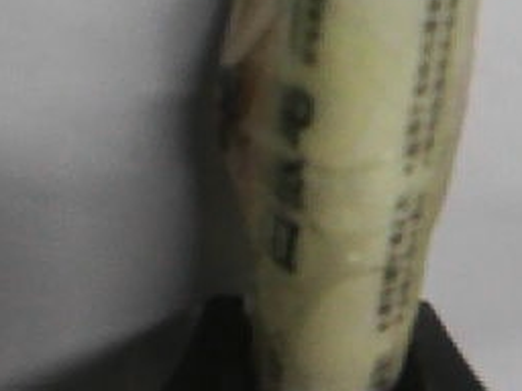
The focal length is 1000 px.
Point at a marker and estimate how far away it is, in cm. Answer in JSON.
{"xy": [349, 37], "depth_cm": 8.3}
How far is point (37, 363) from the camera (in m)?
0.12
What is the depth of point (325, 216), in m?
0.09
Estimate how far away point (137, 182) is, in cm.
11.4
